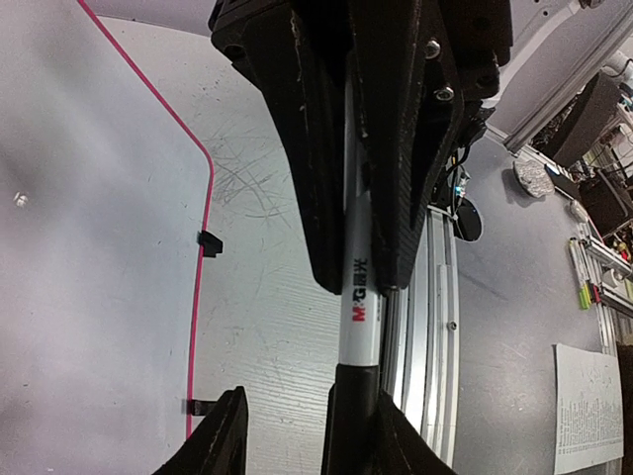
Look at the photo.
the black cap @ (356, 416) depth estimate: 0.073 m.
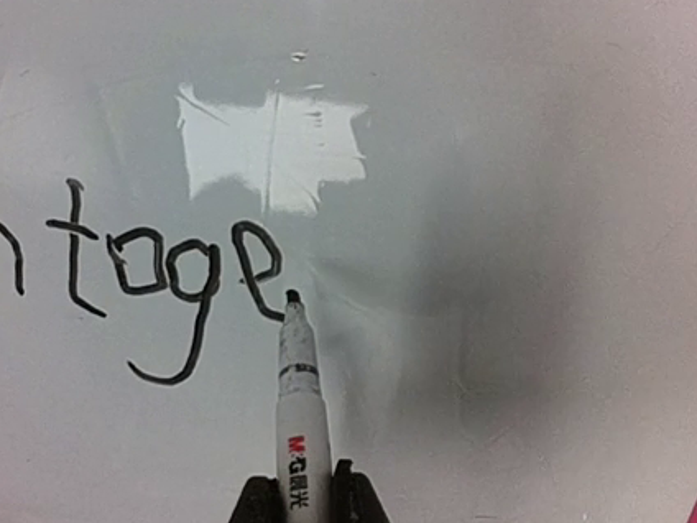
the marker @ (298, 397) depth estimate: 0.107 m.
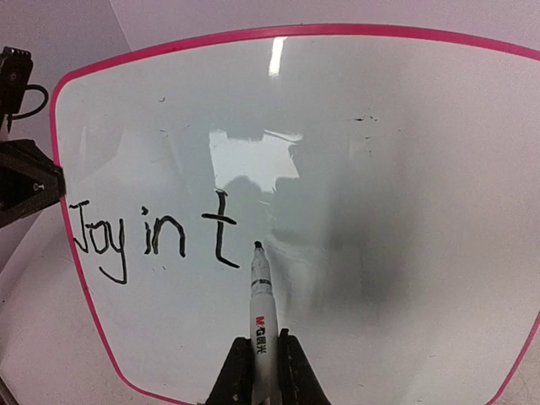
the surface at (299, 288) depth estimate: 0.165 m.
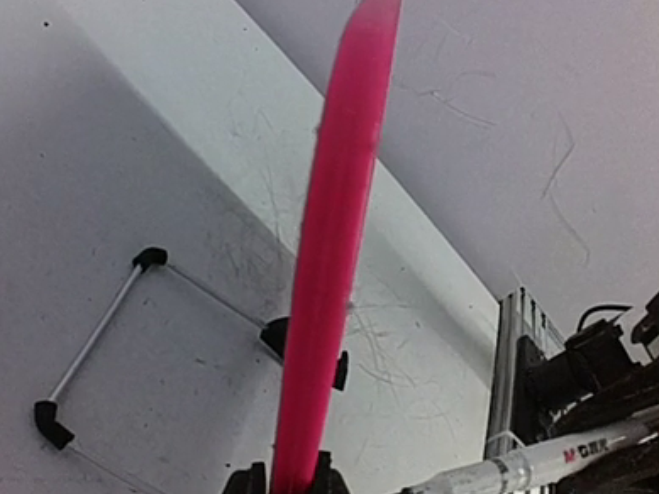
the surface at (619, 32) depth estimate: 0.635 m.
